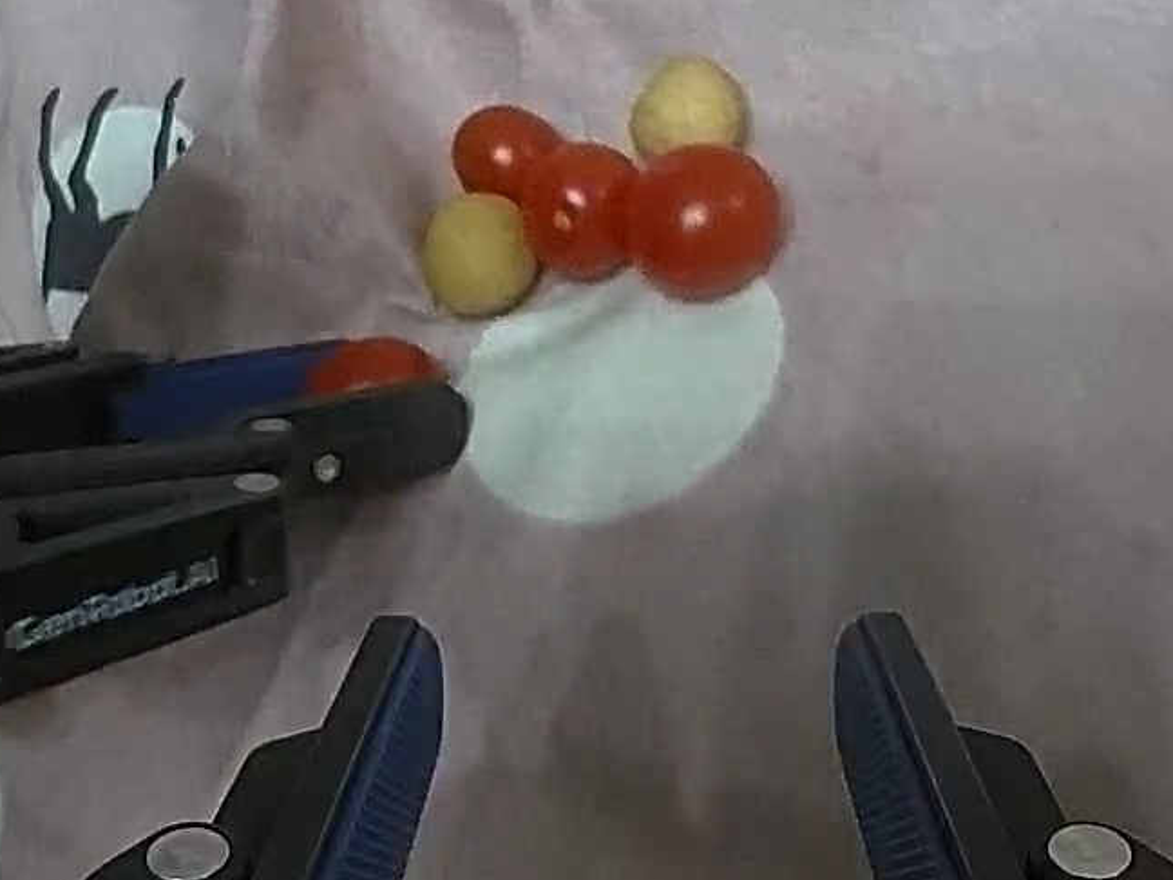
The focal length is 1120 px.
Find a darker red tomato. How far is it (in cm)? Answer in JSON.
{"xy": [708, 212], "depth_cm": 21.6}
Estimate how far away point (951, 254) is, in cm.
20.8
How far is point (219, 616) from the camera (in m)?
0.141
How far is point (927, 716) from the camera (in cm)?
9.6
